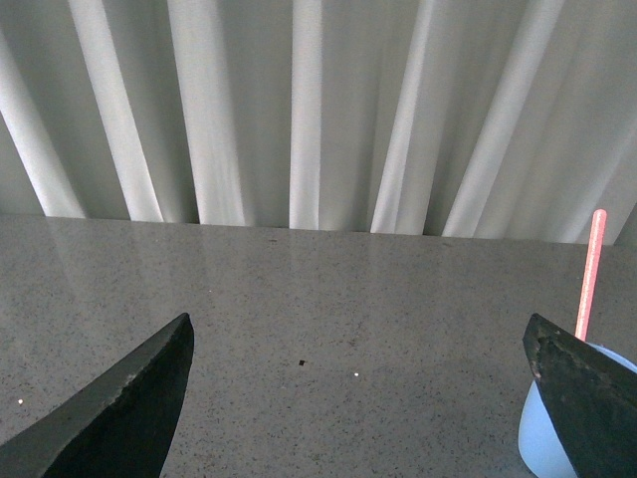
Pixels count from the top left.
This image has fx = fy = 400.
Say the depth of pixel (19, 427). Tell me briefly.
It's 35 centimetres away.
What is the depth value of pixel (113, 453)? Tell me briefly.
It's 7 centimetres away.
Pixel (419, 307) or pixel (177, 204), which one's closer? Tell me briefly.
Looks like pixel (419, 307).
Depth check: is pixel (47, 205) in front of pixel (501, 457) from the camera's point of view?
no
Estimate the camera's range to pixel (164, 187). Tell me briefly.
I'd say 63 centimetres.
